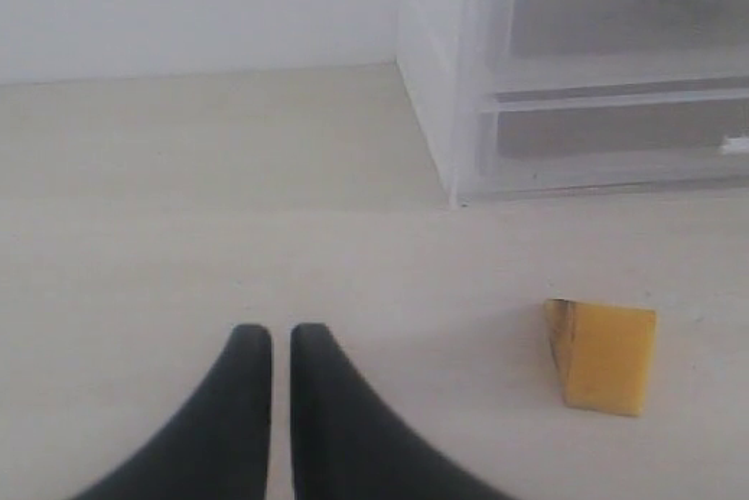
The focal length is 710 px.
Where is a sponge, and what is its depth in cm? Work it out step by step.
Location: (599, 343)
Opposite edges: (590, 408), (602, 305)
Size in the image = √((602 - 590)² + (408 - 305)²) = 104 px
Real size ≈ 5.0 cm
Distance from the camera = focal length · real size / size in the image = 710 · 5.0 / 104 = 34.1 cm
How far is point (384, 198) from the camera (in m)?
0.49
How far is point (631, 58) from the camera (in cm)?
42.3
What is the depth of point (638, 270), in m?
0.41
